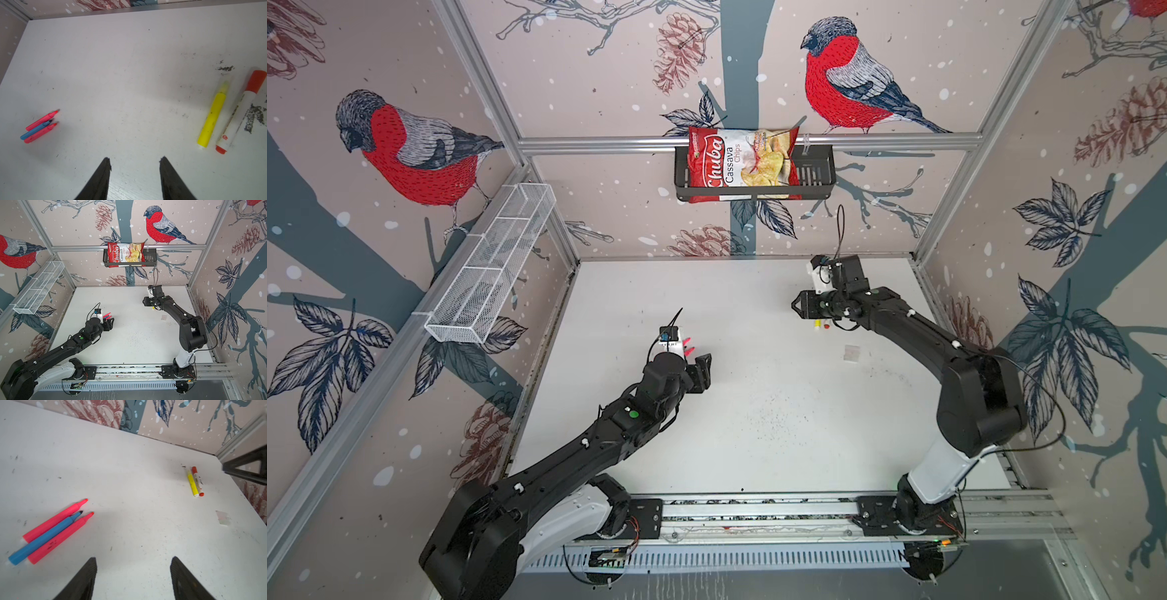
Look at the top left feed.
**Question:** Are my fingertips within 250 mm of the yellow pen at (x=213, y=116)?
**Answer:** yes

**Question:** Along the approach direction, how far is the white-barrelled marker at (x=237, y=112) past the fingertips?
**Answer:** 9.3 cm

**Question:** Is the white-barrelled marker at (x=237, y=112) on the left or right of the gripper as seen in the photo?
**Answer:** right

